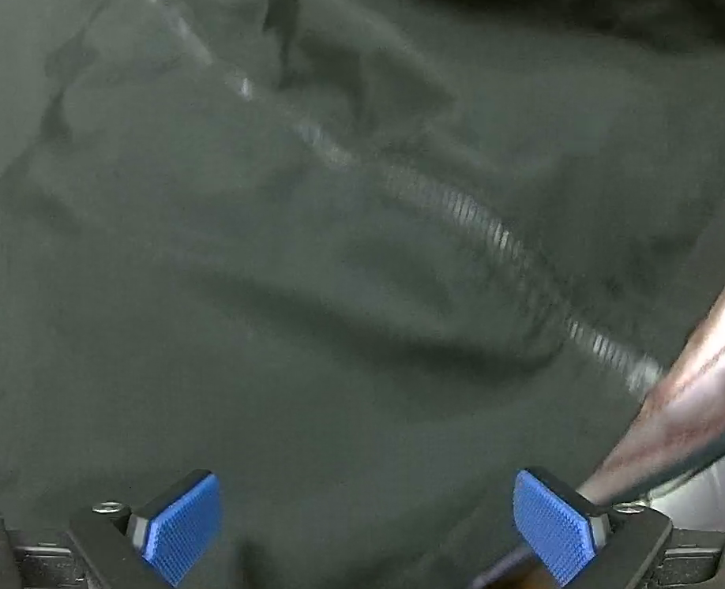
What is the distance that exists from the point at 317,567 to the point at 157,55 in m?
0.300

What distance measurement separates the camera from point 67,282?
9.25 inches

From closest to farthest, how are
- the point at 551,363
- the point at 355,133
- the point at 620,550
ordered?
the point at 620,550 → the point at 551,363 → the point at 355,133

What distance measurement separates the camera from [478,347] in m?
0.205

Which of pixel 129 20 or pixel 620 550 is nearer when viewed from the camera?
pixel 620 550

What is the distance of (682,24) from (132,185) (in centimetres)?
31.4

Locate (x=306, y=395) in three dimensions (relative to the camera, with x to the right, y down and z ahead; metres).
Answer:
(-0.019, 0.035, 0.204)

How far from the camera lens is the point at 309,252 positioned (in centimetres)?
23.3

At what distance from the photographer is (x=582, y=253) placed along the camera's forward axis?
22.3 cm

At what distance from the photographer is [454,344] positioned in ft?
0.673

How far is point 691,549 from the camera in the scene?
3.23 inches

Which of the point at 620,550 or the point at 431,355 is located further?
the point at 431,355

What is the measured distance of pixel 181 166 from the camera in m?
0.267

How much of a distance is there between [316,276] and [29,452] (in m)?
0.132

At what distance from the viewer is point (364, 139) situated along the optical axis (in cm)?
27.1

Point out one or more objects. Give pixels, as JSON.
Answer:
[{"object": "zip", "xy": [467, 211]}]

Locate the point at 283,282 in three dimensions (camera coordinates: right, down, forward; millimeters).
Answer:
(-30, -5, 225)

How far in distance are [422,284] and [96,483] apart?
0.140m
